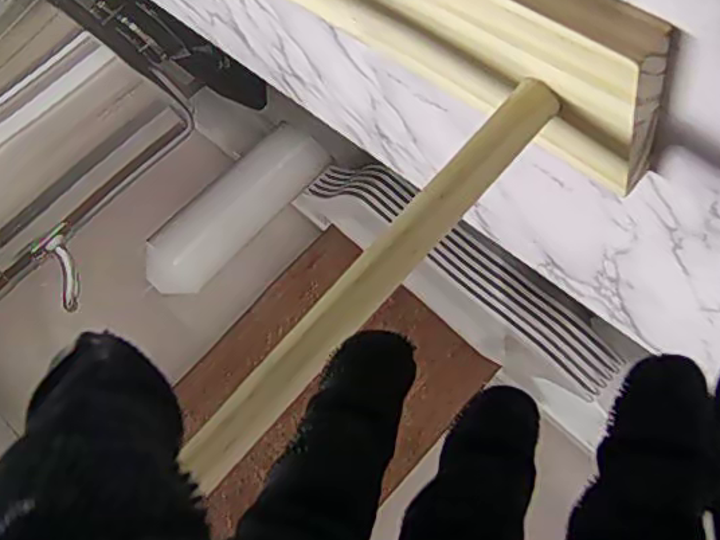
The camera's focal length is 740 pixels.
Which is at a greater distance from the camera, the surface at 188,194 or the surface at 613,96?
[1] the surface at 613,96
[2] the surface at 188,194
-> [2]
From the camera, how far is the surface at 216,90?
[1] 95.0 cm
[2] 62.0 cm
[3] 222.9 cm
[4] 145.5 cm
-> [2]
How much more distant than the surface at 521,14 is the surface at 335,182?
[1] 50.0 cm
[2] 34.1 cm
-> [2]
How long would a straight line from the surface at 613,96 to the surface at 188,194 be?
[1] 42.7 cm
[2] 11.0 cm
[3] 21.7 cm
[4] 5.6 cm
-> [1]
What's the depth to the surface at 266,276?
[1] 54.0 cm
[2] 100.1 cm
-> [1]
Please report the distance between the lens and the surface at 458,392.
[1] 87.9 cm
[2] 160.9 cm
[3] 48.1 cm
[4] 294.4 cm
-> [3]
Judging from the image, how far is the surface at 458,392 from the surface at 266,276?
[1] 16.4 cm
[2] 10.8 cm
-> [1]
